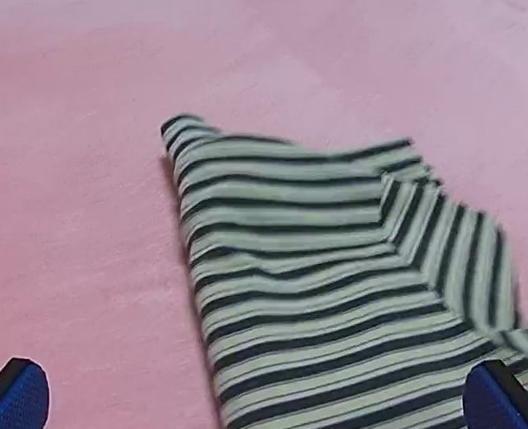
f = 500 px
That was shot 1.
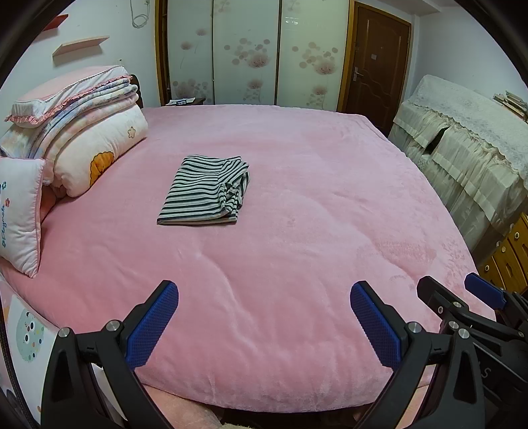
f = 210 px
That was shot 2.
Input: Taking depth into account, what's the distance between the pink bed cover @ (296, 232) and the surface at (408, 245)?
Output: Looks like 324 millimetres.
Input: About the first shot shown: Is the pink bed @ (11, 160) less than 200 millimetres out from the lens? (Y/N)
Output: N
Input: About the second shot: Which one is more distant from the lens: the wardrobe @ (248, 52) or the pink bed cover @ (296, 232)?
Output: The wardrobe is further.
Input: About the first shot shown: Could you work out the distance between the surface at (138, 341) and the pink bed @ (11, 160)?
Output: The distance is about 224 millimetres.
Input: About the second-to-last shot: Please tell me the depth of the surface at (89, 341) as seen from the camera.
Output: It's about 302 millimetres away.
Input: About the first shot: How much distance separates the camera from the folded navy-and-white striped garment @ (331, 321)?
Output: The depth is 299 millimetres.
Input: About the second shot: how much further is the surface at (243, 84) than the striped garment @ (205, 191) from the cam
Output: My estimate is 1388 millimetres.
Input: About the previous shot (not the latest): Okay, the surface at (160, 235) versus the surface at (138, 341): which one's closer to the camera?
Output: The surface at (138, 341).
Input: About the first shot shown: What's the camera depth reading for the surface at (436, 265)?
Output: About 337 millimetres.
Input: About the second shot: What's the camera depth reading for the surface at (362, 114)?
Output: The camera is 2509 millimetres from the surface at (362, 114).
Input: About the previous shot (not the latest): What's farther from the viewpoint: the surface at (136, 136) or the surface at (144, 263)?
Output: The surface at (136, 136) is further away.
